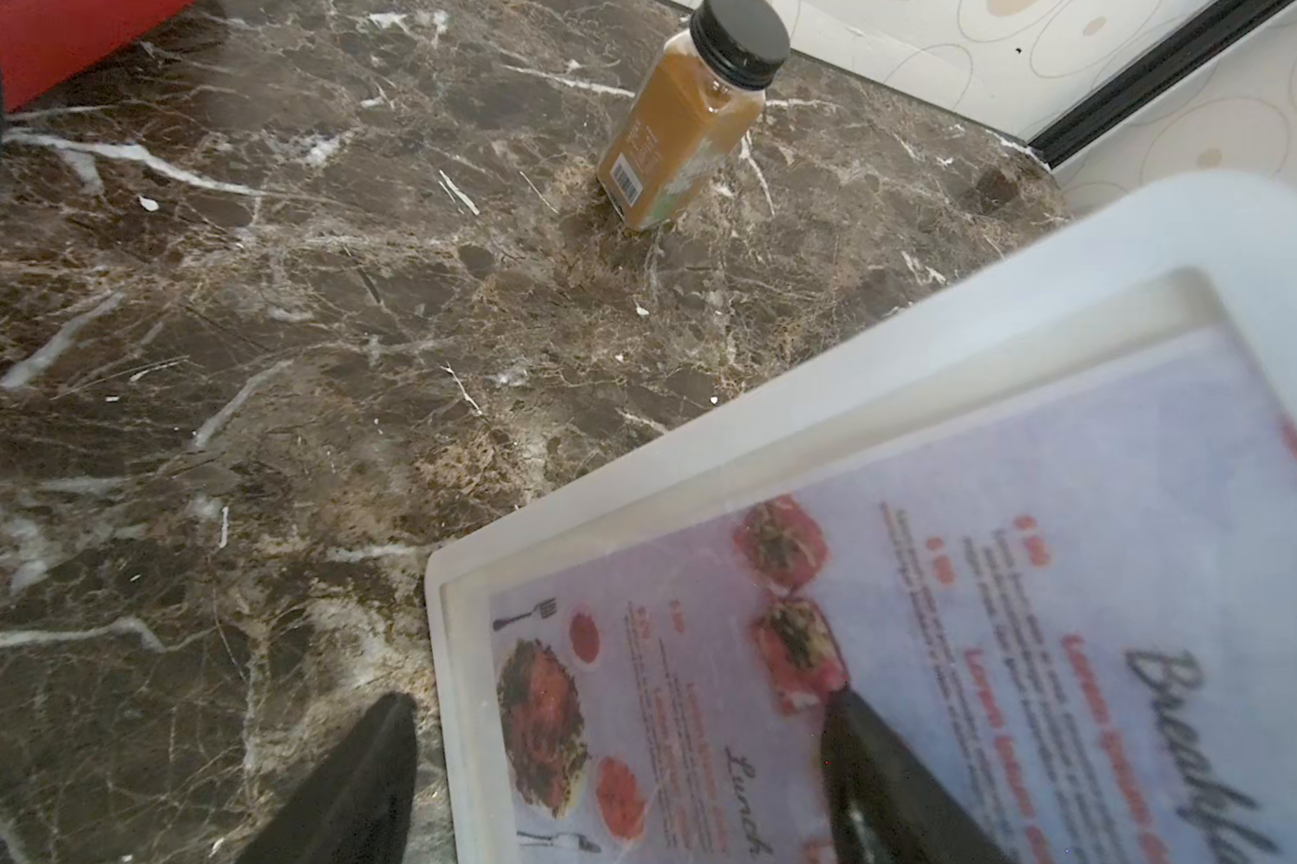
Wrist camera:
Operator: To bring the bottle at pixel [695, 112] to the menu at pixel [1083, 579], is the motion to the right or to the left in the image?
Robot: right
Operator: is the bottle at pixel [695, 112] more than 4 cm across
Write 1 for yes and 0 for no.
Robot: 1
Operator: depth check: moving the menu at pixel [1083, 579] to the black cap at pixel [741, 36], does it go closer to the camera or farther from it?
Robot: farther
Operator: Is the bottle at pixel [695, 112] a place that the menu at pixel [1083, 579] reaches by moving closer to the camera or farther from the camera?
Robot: farther
